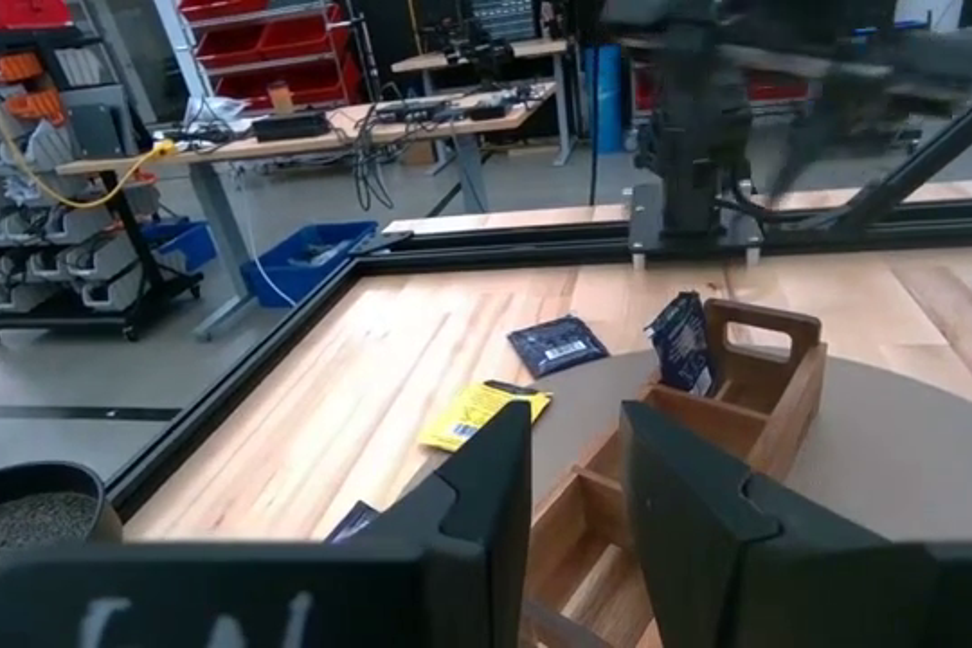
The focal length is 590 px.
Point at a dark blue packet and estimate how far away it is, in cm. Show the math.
Pixel: (558, 344)
Edge pixels: (521, 356), (593, 334)
Apparent size = √((593 - 521)² + (356 - 334)²) = 75 px
Physical size ≈ 6.2 cm
Distance from the camera = focal length · physical size / apparent size = 590 · 6.2 / 75 = 48.8 cm
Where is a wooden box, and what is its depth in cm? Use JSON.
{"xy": [585, 594], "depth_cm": 26.4}
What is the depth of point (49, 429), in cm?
206.5
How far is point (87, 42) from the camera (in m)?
2.195
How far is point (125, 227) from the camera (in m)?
2.560
